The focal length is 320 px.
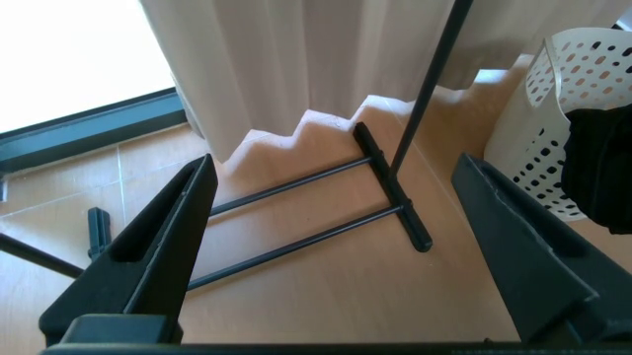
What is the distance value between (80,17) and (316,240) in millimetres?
783

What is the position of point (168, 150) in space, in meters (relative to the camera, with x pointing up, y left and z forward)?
(0.082, 0.440, 0.981)

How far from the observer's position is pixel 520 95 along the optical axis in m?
0.718

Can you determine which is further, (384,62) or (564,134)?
(384,62)

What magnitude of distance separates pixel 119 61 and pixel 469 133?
1046mm

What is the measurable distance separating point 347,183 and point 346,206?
0.072m

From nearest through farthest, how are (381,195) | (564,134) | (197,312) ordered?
1. (564,134)
2. (197,312)
3. (381,195)

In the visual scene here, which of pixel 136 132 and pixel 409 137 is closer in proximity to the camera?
pixel 409 137

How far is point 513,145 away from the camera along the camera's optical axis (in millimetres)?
766

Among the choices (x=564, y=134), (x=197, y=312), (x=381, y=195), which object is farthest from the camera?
(x=381, y=195)

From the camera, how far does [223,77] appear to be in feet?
2.449

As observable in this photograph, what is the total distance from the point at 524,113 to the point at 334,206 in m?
0.498

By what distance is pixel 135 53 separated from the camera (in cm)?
88.1

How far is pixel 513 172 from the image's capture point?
79.3 centimetres

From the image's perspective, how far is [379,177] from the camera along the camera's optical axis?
3.028 ft

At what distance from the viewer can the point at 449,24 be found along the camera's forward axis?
18.96 inches

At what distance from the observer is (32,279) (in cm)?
79.8

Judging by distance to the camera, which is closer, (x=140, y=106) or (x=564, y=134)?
(x=564, y=134)

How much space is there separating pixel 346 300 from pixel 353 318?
42mm

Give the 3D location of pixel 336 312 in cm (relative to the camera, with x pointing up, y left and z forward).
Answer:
(-31.2, -5.4, 74.4)

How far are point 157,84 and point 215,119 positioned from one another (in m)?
0.334

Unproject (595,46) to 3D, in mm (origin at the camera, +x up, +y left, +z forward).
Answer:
(320, -693, 785)

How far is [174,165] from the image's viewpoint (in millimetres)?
948
